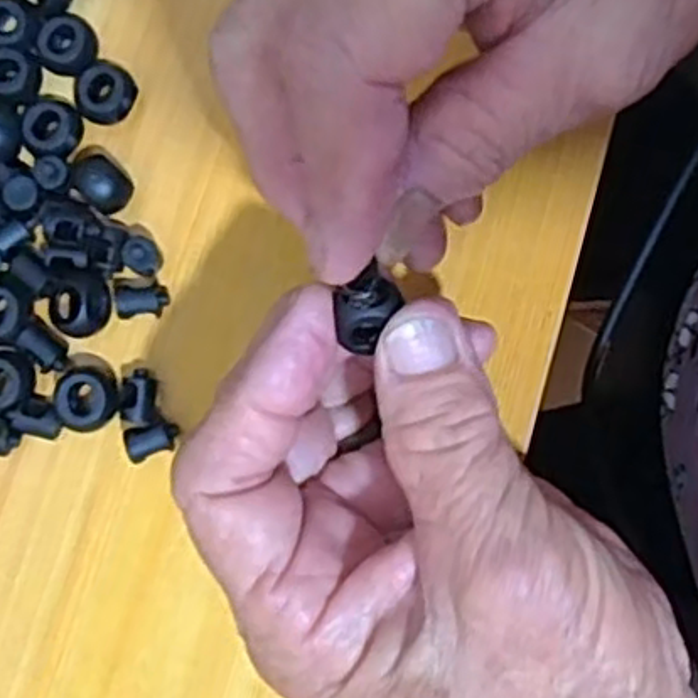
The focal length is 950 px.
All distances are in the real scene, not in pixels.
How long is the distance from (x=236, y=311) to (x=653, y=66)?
137mm

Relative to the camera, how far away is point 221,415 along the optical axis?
0.208 m

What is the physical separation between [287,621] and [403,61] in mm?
118

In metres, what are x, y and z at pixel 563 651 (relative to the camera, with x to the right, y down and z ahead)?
(0.041, 0.057, 0.195)

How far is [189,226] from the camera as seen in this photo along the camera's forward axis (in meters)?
0.276

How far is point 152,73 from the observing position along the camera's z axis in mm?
277

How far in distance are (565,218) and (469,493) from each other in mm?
108

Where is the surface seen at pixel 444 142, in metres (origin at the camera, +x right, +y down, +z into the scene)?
(0.019, -0.042, 0.189)

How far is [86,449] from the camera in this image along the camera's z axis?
26.8 cm

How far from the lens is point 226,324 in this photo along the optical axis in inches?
10.71

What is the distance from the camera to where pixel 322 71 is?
16.2 centimetres

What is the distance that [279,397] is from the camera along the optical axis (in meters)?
0.206

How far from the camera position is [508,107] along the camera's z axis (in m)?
0.184

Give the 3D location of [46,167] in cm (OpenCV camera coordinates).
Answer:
(-8.6, -5.2, 26.2)

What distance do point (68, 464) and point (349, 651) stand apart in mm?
103

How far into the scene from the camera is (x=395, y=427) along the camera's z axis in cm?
20.8
